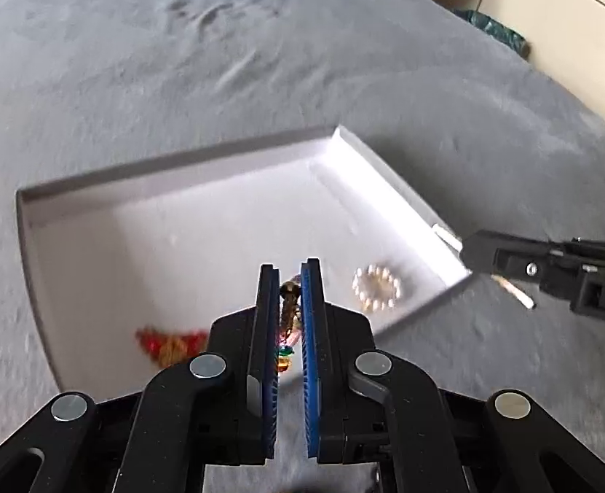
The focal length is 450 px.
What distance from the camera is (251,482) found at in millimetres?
222

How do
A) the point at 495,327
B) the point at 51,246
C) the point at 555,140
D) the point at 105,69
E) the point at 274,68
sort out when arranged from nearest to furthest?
1. the point at 51,246
2. the point at 495,327
3. the point at 105,69
4. the point at 274,68
5. the point at 555,140

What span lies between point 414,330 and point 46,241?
0.270m

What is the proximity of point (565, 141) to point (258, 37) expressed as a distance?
0.493 m

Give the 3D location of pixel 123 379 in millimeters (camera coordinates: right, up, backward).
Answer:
(-102, -81, -240)

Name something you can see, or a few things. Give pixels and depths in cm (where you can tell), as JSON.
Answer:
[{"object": "red ornament", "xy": [169, 343], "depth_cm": 25.5}, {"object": "charm", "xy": [289, 321]}, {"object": "tray", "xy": [176, 189], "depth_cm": 34.6}]

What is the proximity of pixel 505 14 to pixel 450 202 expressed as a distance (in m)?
1.288

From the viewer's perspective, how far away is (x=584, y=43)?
1094mm

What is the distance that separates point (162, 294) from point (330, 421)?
23.8 cm

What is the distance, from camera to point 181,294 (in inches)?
11.43

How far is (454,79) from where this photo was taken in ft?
2.154

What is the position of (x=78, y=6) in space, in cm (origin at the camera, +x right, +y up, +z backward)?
(-34.3, 35.0, -54.5)

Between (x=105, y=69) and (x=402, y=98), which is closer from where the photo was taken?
(x=105, y=69)

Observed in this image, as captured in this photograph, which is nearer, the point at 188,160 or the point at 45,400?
the point at 45,400

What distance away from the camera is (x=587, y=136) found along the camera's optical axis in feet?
2.033

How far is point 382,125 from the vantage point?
502 millimetres

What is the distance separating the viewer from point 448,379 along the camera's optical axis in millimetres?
294

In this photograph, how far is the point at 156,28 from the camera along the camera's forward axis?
0.534m
